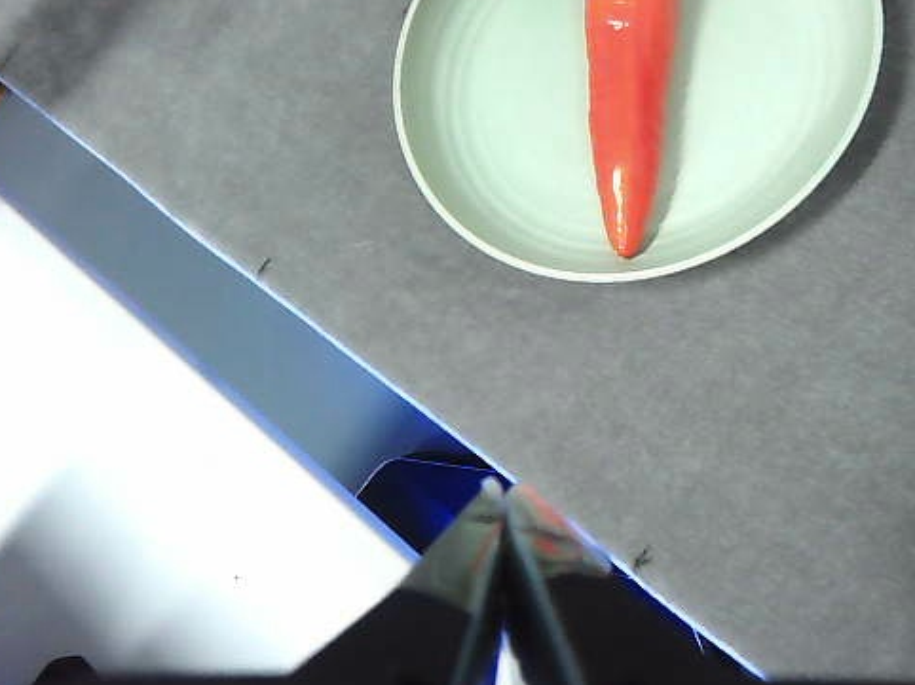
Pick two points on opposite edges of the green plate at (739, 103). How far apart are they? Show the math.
Actual size ≈ 19.5 cm
Edges: (393, 87), (874, 87)
Apparent size = 874 - 393 = 481 px
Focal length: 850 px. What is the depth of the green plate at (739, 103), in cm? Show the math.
Depth = focal length × actual size / apparent size = 850 × 19.5 / 481 = 34.5 cm
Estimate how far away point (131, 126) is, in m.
0.442
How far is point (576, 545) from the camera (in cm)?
10.9
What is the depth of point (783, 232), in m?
0.340
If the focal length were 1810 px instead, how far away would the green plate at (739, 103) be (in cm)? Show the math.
Depth = focal length × actual size / apparent size = 1810 × 19.5 / 481 = 73.4 cm
